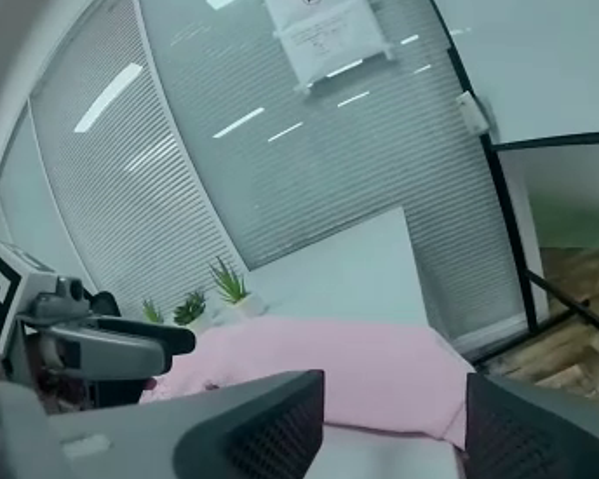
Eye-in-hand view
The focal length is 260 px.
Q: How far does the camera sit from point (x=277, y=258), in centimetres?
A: ~109.5 centimetres
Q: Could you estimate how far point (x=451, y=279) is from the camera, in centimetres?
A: ~89.7 centimetres
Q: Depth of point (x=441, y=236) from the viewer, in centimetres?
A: ~86.1 centimetres
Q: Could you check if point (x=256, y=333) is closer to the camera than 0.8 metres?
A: yes
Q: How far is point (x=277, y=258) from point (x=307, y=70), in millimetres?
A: ~702 millimetres
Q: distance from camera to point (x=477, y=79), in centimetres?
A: ~50.4 centimetres
